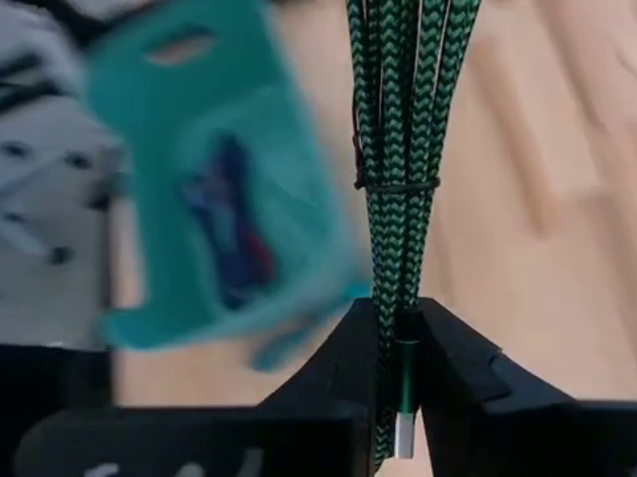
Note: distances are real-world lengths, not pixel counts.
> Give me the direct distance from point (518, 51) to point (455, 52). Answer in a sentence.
distance from point (518, 51) to point (455, 52) is roughly 362 mm
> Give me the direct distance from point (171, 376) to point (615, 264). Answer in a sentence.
distance from point (171, 376) to point (615, 264) is roughly 393 mm
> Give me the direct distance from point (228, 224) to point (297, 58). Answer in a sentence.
distance from point (228, 224) to point (297, 58) is roughly 194 mm
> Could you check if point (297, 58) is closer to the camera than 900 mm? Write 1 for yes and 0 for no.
1
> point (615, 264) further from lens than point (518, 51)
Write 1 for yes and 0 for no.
0
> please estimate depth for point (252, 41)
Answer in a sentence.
Point (252, 41) has a depth from the camera of 406 mm.
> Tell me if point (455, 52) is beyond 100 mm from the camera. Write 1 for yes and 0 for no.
0
